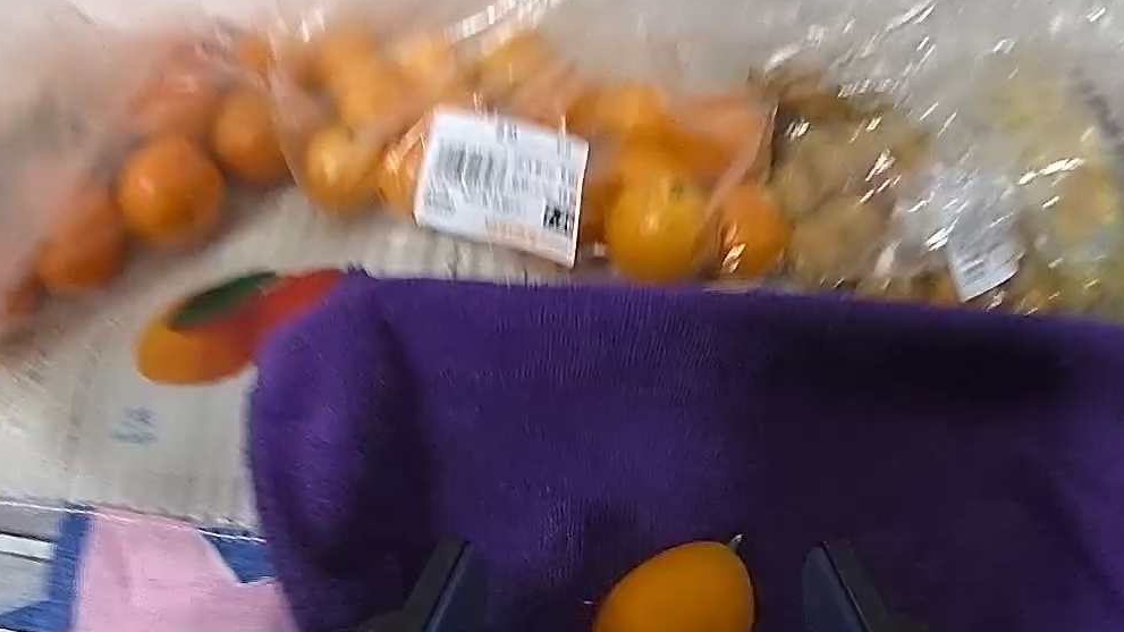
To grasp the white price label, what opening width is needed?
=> 3.8 centimetres
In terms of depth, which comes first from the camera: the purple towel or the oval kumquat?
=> The oval kumquat
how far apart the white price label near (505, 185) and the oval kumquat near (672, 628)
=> 13.3 centimetres
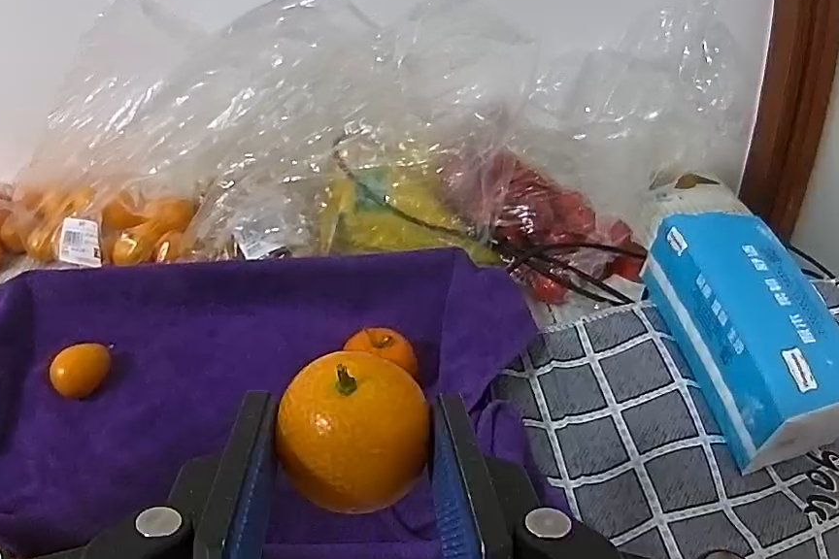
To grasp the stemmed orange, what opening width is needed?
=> 2.8 centimetres
